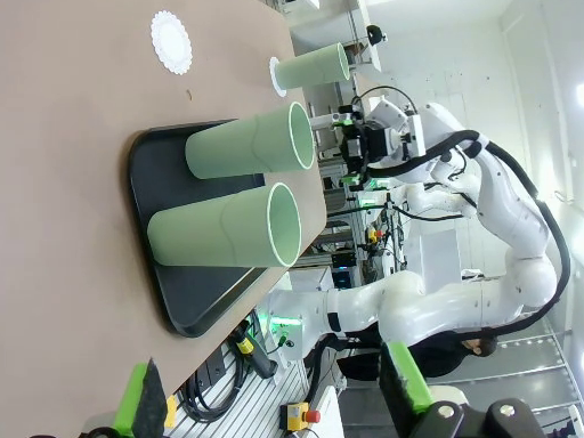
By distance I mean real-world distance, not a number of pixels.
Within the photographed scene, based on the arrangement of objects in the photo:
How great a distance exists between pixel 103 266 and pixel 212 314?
20.6 cm

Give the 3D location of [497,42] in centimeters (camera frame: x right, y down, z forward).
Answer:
(239.2, -200.6, 406.6)

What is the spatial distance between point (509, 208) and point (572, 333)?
391.1 cm

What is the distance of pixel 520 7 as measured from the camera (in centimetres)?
367.5

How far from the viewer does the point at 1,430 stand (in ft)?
0.773

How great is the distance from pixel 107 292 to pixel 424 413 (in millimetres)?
354

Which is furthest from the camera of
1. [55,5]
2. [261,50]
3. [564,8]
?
[564,8]

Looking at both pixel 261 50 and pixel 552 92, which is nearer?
pixel 261 50

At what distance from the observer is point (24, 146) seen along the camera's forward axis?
11.71 inches

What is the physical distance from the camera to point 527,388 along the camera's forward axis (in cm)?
343.1

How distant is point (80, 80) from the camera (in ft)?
1.196

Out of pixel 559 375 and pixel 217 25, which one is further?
pixel 559 375

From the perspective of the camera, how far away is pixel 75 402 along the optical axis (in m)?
0.317

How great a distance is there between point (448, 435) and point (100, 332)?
35.7 cm

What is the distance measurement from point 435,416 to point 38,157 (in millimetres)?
352

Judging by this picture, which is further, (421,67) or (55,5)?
(421,67)

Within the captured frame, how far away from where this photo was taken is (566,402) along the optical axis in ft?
10.276

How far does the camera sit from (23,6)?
0.287 m

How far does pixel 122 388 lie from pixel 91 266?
132mm

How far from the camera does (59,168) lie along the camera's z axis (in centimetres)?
33.6

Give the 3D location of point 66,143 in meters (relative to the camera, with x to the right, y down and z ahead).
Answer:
(-0.212, -0.072, 0.347)

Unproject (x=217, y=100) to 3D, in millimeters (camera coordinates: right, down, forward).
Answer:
(-122, -194, 653)

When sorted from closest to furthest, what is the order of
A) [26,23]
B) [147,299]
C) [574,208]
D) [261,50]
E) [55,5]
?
[26,23] < [55,5] < [147,299] < [261,50] < [574,208]
